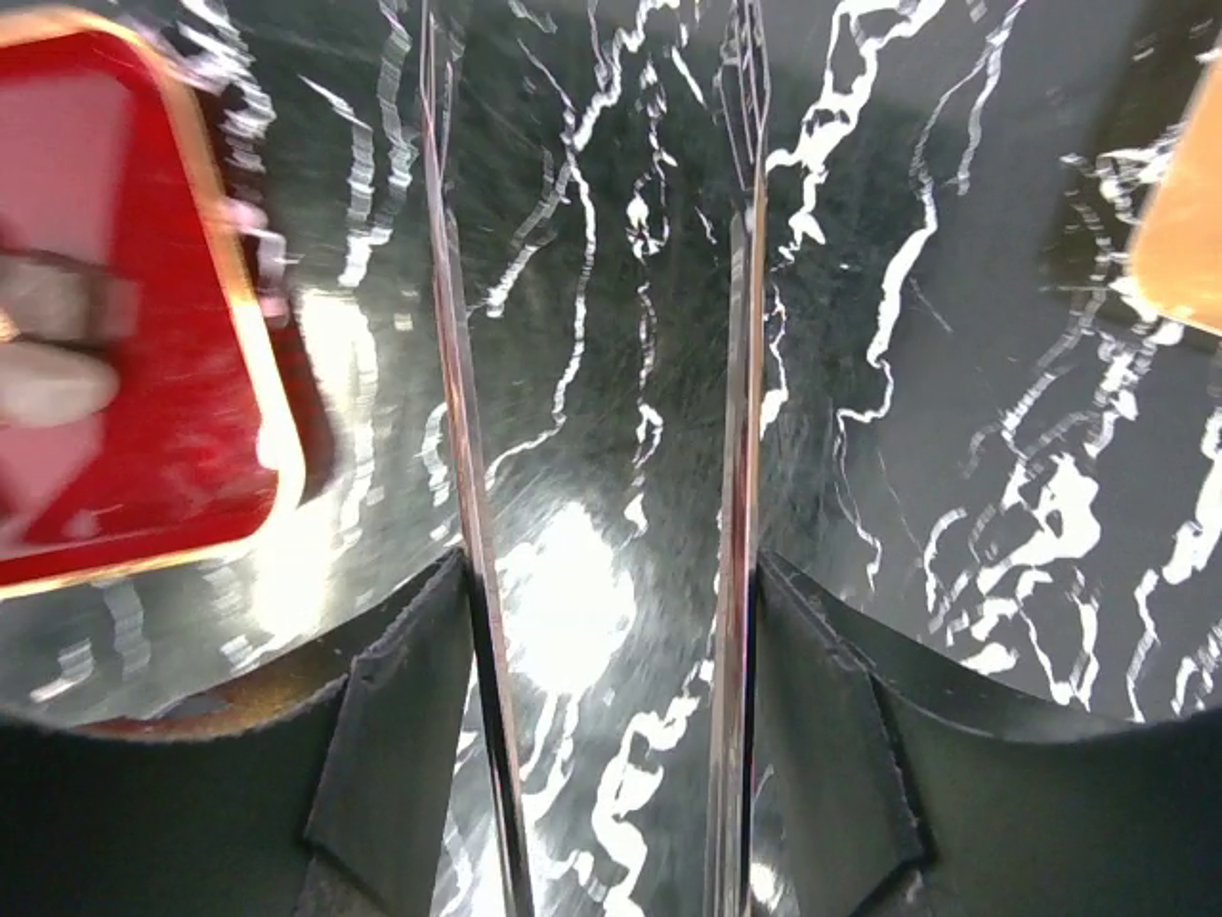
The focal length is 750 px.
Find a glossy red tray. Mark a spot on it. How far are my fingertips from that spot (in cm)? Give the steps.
Where the fingertips would meet: at (609, 564), depth: about 14.9 cm
Glossy red tray: at (172, 476), depth: about 26.5 cm
Forward = object depth - fingertip depth = 26.5 - 14.9 = 11.6 cm
Right of the fingertips: about -15.8 cm
Down from the fingertips: about -1.6 cm
Total distance = sqrt(forward^2 + right^2 + down^2) = sqrt(11.6^2 + (-15.8)^2 + (-1.6)^2) = 19.7 cm
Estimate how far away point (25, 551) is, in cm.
27.0
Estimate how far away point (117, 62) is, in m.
0.231
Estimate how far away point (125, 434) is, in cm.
26.1
